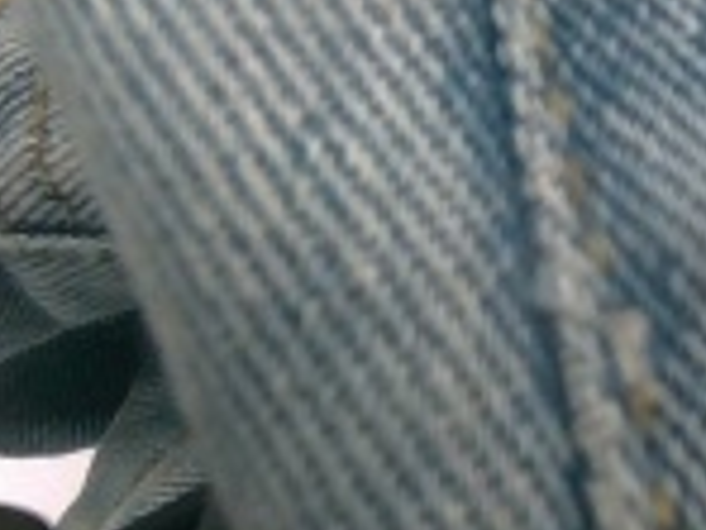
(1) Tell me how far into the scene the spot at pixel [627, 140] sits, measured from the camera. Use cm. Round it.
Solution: Maybe 6 cm.
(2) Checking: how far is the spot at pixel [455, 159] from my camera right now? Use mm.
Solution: Somewhere near 57 mm.
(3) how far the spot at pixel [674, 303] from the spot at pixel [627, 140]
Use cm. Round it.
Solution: Around 1 cm.
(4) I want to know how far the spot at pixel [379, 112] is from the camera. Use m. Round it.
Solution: Somewhere near 0.06 m.
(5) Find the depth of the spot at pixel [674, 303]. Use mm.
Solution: The camera is 54 mm from the spot at pixel [674, 303].
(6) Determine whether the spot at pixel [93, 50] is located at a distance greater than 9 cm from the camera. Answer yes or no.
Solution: No
